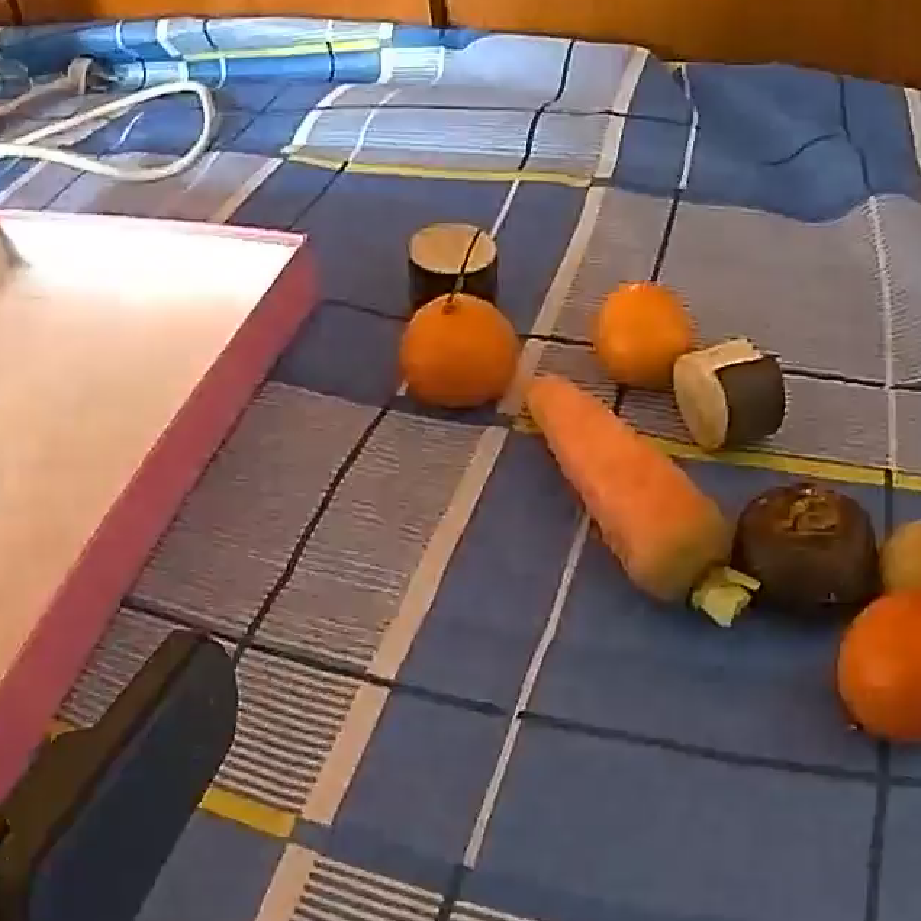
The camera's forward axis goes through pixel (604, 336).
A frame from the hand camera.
Can you work out the 3D position of the carrot relative to the camera? Please use x right, y down, z forward and give the numbers in meters. 0.016, 0.035, 0.202
